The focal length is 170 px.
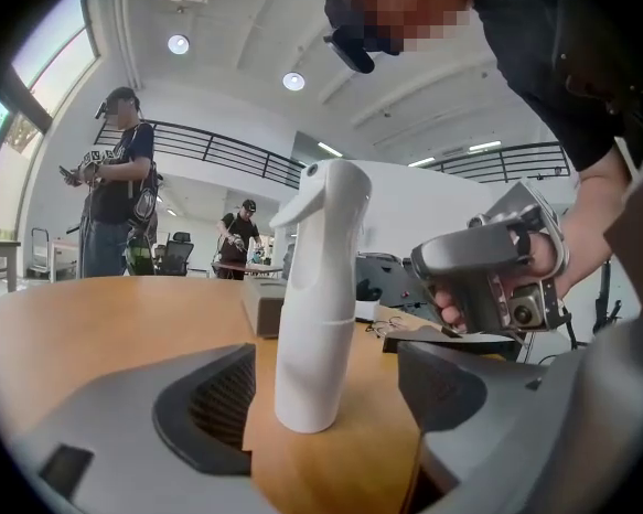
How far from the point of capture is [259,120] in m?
5.195

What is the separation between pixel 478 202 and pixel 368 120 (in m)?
7.146

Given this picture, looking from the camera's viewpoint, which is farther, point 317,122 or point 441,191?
point 317,122

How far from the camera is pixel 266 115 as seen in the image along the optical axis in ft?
17.268

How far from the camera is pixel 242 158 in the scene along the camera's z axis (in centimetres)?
504.8

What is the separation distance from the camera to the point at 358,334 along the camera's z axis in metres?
0.420

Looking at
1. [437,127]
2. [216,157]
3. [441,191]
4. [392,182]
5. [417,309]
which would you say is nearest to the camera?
[417,309]

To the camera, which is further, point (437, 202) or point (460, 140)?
point (460, 140)

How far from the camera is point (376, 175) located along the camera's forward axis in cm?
398.5

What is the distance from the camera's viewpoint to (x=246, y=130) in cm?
499.4

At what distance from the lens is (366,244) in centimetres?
410.9

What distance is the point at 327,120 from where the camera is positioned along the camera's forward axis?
21.117 ft

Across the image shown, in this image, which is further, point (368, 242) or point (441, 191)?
point (368, 242)

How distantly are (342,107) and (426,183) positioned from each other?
20.683 feet

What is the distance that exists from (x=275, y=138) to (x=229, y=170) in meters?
2.338

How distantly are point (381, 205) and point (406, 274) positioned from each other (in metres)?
2.824

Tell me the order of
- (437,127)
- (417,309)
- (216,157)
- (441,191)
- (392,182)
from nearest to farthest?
(417,309), (441,191), (392,182), (216,157), (437,127)

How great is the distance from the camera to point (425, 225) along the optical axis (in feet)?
9.472

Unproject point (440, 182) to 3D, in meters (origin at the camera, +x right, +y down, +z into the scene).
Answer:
(2.299, -1.474, 2.638)

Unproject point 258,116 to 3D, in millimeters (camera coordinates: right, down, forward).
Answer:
(-2474, -5443, 5124)

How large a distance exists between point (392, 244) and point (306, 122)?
6.474m

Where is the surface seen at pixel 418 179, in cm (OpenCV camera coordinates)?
(204.4, -167.4, 302.5)

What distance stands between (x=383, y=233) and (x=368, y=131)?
6.963 meters
